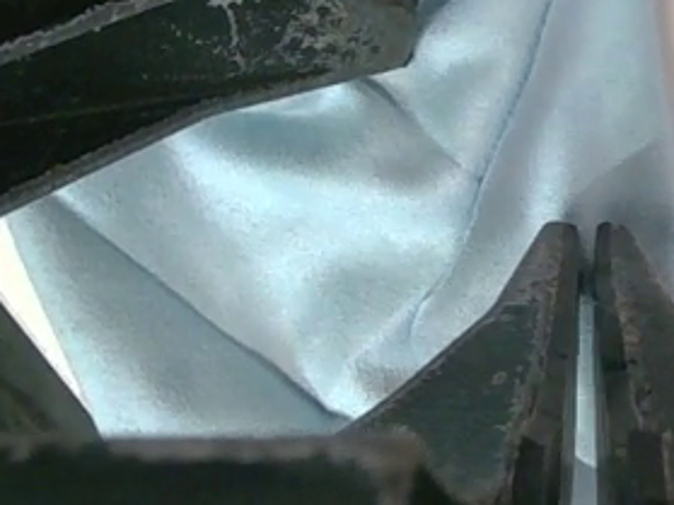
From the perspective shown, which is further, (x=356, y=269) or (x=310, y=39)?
(x=356, y=269)

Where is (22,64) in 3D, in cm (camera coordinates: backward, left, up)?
(-12.0, 3.2, 2.0)

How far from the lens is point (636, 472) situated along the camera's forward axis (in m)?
0.07

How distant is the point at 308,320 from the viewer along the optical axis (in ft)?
0.60

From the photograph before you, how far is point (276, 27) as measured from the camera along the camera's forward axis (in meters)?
0.13

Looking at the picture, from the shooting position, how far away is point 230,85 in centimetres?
13.5

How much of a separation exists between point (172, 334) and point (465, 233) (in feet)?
0.17

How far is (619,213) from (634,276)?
4.0cm

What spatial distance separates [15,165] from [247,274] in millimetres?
59

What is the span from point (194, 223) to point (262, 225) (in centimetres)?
1.1

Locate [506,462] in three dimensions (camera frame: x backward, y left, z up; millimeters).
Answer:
(-72, -12, -14)

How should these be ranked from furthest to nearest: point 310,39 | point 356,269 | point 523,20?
point 356,269
point 523,20
point 310,39

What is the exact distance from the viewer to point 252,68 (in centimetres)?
13.4

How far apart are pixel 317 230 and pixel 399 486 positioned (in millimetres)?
143

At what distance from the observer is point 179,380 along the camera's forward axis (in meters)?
0.19

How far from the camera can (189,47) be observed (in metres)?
0.13

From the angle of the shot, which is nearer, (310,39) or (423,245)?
(310,39)

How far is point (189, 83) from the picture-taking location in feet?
0.43

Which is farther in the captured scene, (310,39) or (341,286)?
(341,286)

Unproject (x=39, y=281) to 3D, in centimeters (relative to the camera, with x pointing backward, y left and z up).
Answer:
(-17.7, 4.4, -0.4)

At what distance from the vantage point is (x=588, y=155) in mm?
163

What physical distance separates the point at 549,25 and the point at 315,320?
0.06 m

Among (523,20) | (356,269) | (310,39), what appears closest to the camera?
(310,39)
